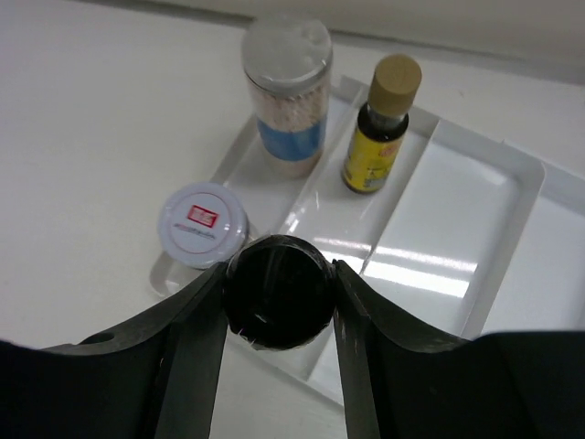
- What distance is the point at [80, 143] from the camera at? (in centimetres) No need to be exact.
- I'd say 38 cm.
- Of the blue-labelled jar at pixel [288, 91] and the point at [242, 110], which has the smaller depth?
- Going with the blue-labelled jar at pixel [288, 91].
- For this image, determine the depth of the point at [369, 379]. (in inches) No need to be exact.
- I'd estimate 3 in.
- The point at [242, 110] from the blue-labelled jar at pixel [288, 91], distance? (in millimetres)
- Somewhere around 172 mm.
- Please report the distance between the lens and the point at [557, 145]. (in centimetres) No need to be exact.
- Around 36 cm.
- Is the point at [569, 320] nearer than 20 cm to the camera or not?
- no
